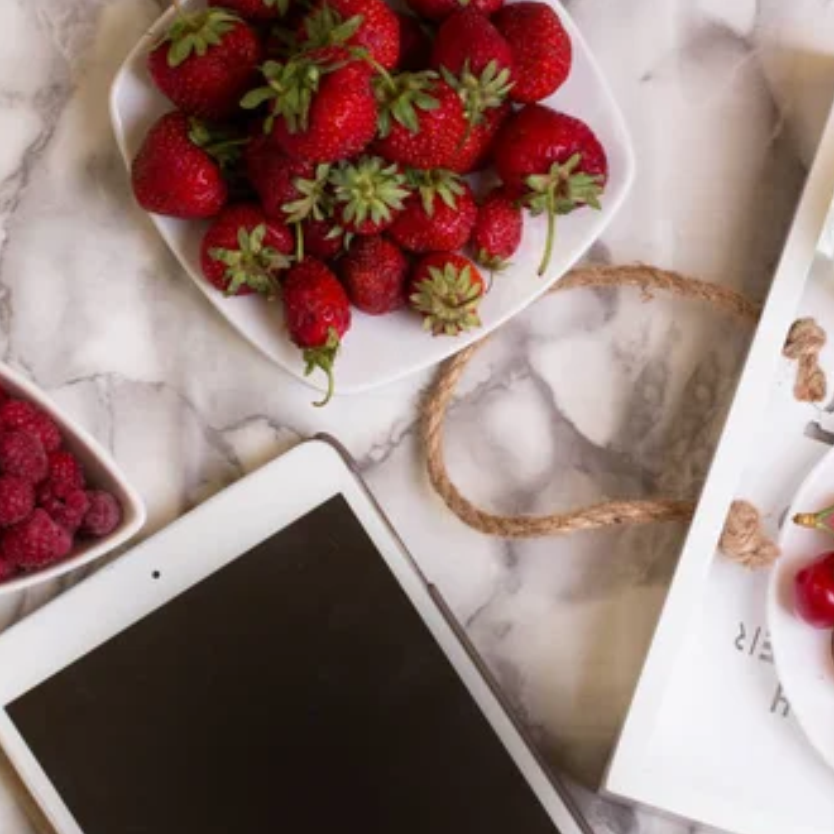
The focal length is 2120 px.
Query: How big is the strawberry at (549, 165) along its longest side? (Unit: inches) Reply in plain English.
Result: At full length, the strawberry at (549, 165) measures close to 1.9 inches.
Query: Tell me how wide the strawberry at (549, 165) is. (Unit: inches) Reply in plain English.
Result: Side to side, the width of the strawberry at (549, 165) is about 1.2 inches.
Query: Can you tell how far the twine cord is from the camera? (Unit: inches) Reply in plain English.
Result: From the lens, the twine cord is about 25.9 inches away.
